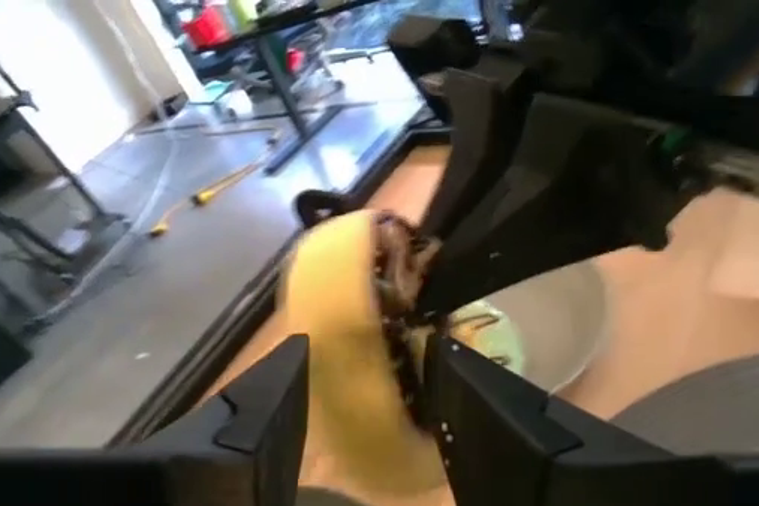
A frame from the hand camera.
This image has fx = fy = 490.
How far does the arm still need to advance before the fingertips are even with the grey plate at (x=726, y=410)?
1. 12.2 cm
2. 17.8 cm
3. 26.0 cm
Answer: 1
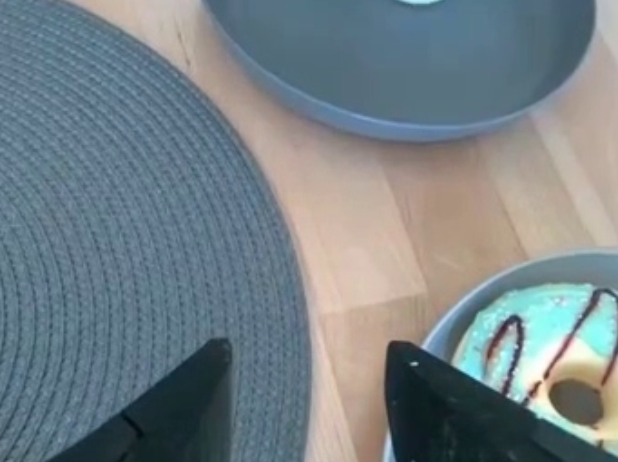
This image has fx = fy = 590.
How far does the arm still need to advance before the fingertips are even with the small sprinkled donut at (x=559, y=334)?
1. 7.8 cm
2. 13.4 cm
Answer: 1
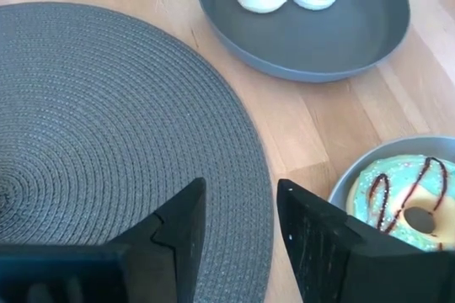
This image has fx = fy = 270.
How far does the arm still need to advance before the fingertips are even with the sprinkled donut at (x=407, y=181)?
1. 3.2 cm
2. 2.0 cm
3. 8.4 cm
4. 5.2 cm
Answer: 4
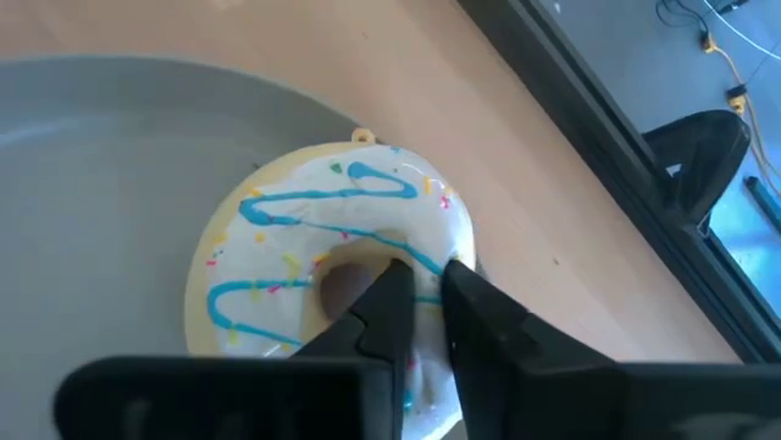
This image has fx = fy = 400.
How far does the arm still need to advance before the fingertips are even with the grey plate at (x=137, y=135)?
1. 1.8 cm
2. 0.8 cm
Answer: 1
